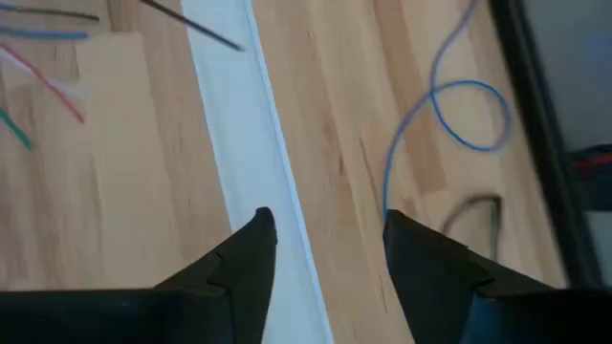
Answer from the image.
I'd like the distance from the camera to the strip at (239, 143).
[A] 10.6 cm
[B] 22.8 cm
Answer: B
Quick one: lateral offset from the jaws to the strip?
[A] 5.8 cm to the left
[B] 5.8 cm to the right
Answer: A
